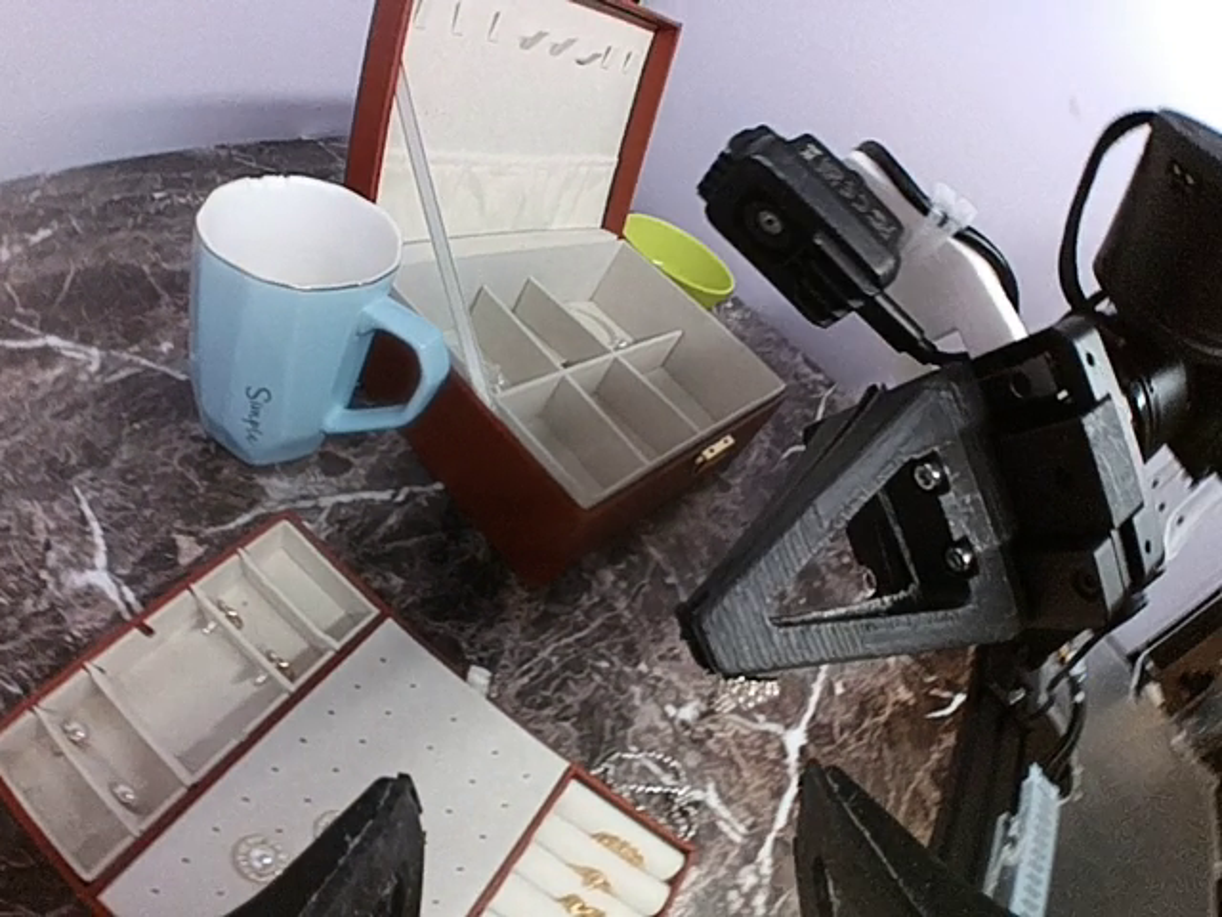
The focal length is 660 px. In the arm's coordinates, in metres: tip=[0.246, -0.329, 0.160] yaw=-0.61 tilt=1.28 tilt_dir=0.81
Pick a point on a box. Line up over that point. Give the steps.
Box: pixel (621, 396)
Going straight down, the gripper lands at: (410, 907)
Offset right in the image ≈ 0.077 m
Offset up in the image ≈ 0.297 m
Image right, in the arm's axes = (cos(yaw), sin(yaw)) = (cos(-0.61), sin(-0.61)) = (0.820, -0.573)
Image up, in the arm's axes = (-sin(yaw), cos(yaw)) = (0.573, 0.820)
Move = offset right × image right + offset up × image up = 0.077 × (0.820, -0.573) + 0.297 × (0.573, 0.820) = (0.233, 0.199) m
Goal = tip + move = (0.246, -0.329) + (0.233, 0.199) = (0.479, -0.130) m
Distance to move = √(0.233² + 0.199²) = 0.306 m
Already lined up (within 0.02 m)? 0.306 ≥ 0.02, so no
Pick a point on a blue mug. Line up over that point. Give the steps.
Blue mug: pixel (294, 256)
Going straight down, the gripper lands at: (410, 907)
Offset right in the image ≈ -0.114 m
Offset up in the image ≈ 0.209 m
Image right, in the arm's axes = (cos(yaw), sin(yaw)) = (cos(-0.61), sin(-0.61)) = (0.820, -0.573)
Image up, in the arm's axes = (-sin(yaw), cos(yaw)) = (0.573, 0.820)
Move = offset right × image right + offset up × image up = -0.114 × (0.820, -0.573) + 0.209 × (0.573, 0.820) = (0.026, 0.237) m
Goal = tip + move = (0.246, -0.329) + (0.026, 0.237) = (0.272, -0.092) m
Distance to move = √(0.026² + 0.237²) = 0.238 m
Already lined up (within 0.02 m)? 0.238 ≥ 0.02, so no
